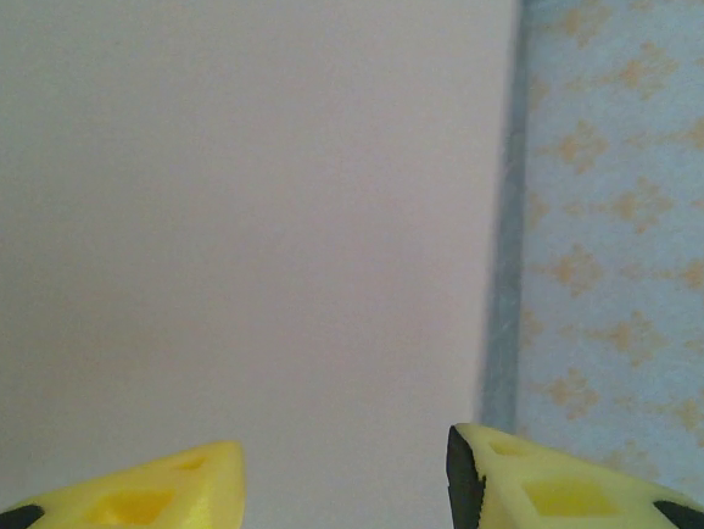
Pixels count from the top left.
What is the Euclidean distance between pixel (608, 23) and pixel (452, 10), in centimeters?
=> 28.5 cm
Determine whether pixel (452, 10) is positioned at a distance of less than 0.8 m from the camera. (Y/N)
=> Y
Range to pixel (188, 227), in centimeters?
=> 17.9 cm
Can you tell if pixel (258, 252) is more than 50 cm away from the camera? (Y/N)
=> N
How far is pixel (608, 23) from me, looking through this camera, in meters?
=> 0.530 m
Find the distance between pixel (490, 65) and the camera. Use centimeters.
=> 40.8 cm
